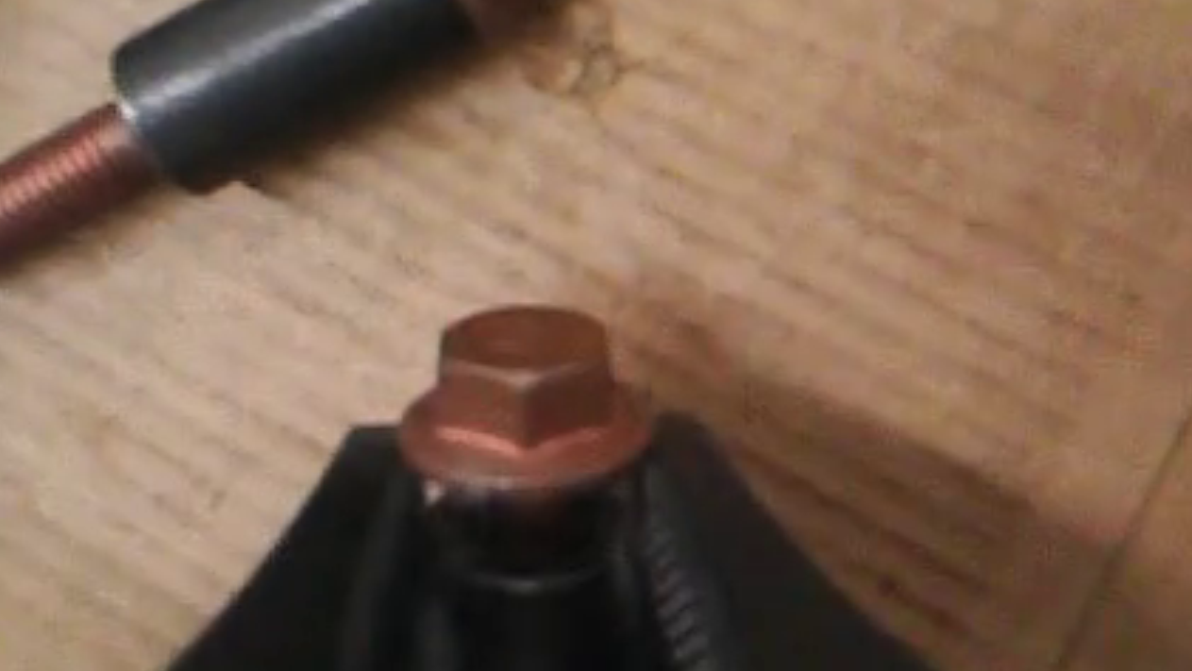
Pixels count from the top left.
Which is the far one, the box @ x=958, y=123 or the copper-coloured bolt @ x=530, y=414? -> box
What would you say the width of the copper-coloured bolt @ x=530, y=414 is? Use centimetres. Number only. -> 1.8
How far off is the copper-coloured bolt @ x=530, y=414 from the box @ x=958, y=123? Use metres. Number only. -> 0.056
